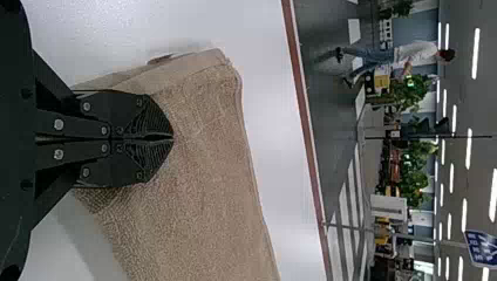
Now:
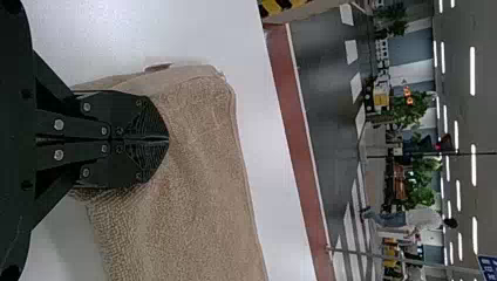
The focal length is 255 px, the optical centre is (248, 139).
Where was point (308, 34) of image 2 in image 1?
[312, 11]
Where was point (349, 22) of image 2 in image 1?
[354, 1]
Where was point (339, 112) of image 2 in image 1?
[339, 93]
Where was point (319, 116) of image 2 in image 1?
[320, 95]
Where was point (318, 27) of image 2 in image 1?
[322, 4]
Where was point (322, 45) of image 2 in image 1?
[326, 22]
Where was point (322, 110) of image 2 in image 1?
[323, 89]
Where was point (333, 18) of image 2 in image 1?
out of view
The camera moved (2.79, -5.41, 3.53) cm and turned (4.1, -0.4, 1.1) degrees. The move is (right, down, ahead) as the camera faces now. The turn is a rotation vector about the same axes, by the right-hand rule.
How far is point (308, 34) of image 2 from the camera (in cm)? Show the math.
Same point in image 1: (312, 11)
Lens distortion: small
With the camera's turn undone = (312, 11) rotated by (-4.1, 0.4, -1.1) degrees = (310, 32)
Disparity in x = 310 - 308 = 2 px, too small to triangulate
Depth ≈ 319.1 cm
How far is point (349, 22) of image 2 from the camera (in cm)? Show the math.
Same point in image 1: (354, 1)
Lens distortion: small
With the camera's turn undone = (354, 1) rotated by (-4.1, 0.4, -1.1) degrees = (350, 21)
Disparity in x = 350 - 349 = 1 px, too small to triangulate
Depth ≈ 585.9 cm
